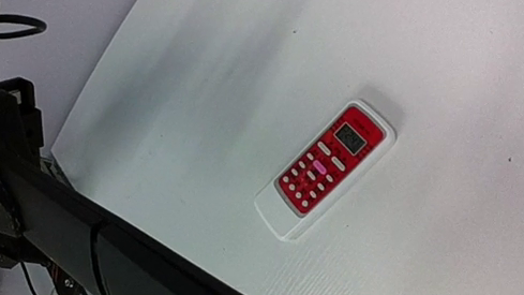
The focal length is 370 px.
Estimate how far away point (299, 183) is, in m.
0.31
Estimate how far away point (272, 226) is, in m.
0.31
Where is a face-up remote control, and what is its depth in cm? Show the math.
Location: (357, 138)
Edges: (269, 226), (379, 116)
Size in pixels = √((379 − 269)² + (226 − 116)²) = 156 px
Real size ≈ 13.2 cm
Depth = focal length × real size / size in pixels = 370 × 13.2 / 156 = 31.3 cm
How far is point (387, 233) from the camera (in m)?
0.27
